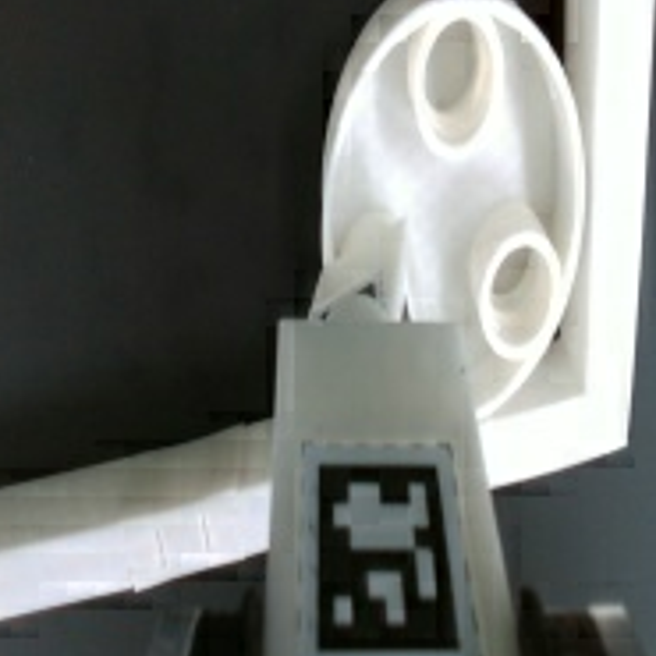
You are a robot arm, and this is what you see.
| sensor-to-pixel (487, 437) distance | 9.5 inches |
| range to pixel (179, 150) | 9.3 inches |
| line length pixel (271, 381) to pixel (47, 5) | 4.8 inches |
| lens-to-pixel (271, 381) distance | 10.3 inches |
